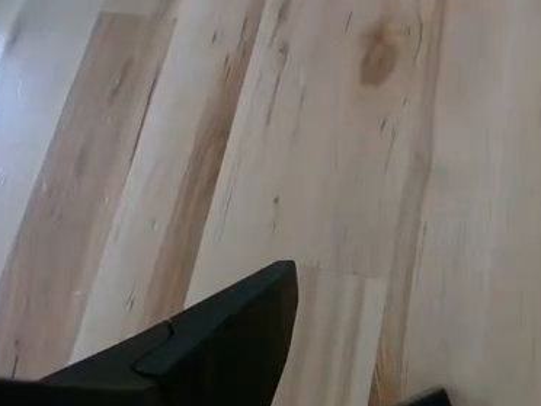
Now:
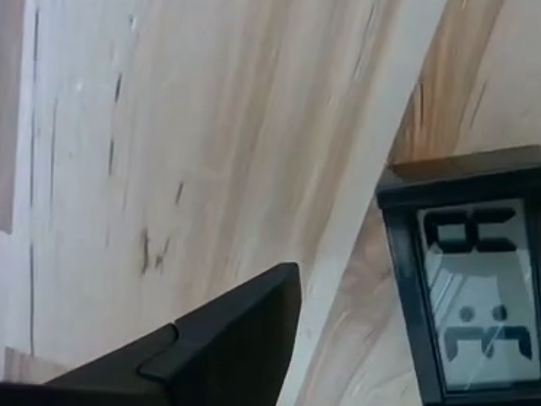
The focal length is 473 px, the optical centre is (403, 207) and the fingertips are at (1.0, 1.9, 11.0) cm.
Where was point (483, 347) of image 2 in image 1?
out of view
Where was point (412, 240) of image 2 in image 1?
out of view
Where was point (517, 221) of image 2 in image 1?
out of view
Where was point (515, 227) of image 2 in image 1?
out of view
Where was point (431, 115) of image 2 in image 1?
[384, 383]
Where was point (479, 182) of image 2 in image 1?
out of view
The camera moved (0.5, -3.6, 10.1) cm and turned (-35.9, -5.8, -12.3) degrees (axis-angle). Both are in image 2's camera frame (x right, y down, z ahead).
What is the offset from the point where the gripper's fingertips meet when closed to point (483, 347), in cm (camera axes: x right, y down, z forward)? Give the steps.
In image 1: out of view, so can't triangulate
Estimated depth ≈ 10.4 cm
Right of the camera = (x − centre x) × depth ÷ focal length = (483 − 403) × 10.4 ÷ 473 = 1.8 cm
Down from the camera = (y − centre y) × depth ÷ focal length = (347 − 207) × 10.4 ÷ 473 = 3.1 cm
From the fingertips = (right, down, depth) − fingertips = (1.8, 3.1, 10.4) − (1.0, 1.9, 11.0) = (0.8, 1.2, -0.6) cm
Between the fingers? yes
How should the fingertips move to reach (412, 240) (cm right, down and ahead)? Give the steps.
In image 1: out of view, so can't triangulate
Estimated depth ≈ 9.7 cm
Right of the camera = (x − centre x) × depth ÷ focal length = (412 − 403) × 9.7 ÷ 473 = 0.2 cm
Down from the camera = (y − centre y) × depth ÷ focal length = (240 − 207) × 9.7 ÷ 473 = 0.7 cm
From the fingertips = (right, down, depth) − fingertips = (0.2, 0.7, 9.7) − (1.0, 1.9, 11.0) = (-0.8, -1.2, -1.3) cm
Between the fingers? maybe
